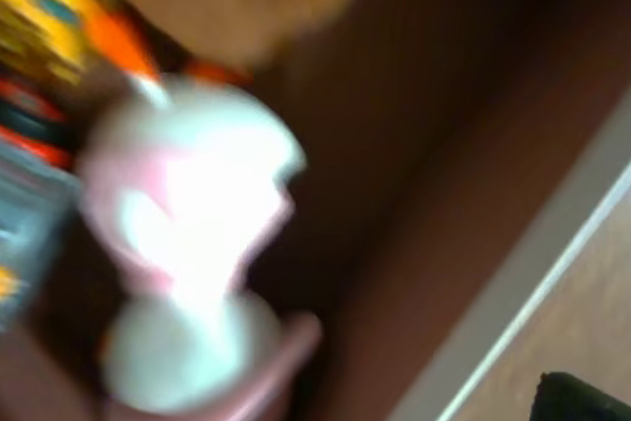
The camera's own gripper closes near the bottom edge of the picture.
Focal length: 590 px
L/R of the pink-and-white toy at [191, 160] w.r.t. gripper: left
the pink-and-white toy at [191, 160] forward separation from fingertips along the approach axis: 7 centimetres
